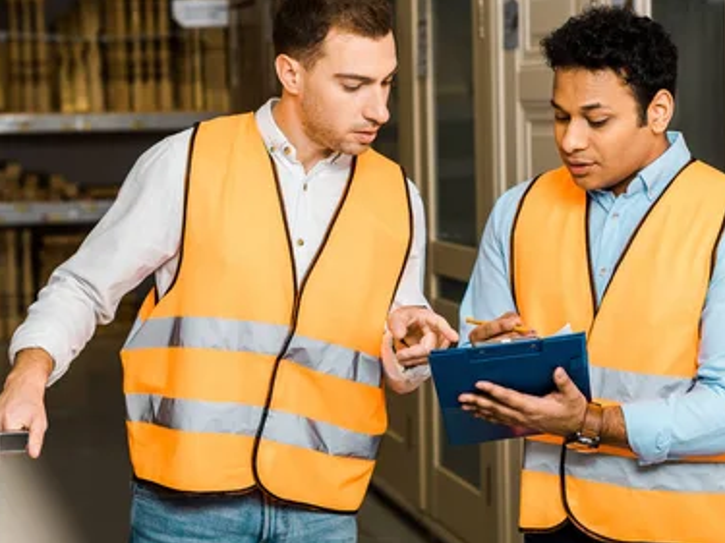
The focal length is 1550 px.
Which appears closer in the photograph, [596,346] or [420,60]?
[596,346]

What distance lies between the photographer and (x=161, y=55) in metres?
8.92

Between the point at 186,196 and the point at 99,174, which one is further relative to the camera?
the point at 99,174

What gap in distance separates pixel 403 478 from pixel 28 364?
366 cm

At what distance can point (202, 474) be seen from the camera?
7.54ft

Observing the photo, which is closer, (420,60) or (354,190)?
(354,190)

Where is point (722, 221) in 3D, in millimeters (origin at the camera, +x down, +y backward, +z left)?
(-74, -2285, -529)

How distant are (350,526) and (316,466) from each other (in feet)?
0.42

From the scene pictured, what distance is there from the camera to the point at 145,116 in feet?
29.0

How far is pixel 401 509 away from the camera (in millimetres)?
5747

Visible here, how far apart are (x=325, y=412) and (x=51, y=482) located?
170 inches

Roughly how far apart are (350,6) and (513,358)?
0.58 meters

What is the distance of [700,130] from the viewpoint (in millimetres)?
3398

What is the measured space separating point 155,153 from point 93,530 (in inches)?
138

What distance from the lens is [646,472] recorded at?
2.34m

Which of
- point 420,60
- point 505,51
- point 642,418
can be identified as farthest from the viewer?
point 420,60

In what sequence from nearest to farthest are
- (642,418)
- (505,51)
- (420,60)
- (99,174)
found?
(642,418)
(505,51)
(420,60)
(99,174)

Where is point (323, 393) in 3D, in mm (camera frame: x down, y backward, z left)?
(187, -2374, 59)

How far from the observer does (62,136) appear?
9529 millimetres

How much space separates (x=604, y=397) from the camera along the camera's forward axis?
2.36 metres

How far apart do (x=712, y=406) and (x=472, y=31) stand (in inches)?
107

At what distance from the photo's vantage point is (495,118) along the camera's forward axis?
4.45 meters

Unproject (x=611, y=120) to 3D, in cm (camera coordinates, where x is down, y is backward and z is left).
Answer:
(-23, -234, -38)
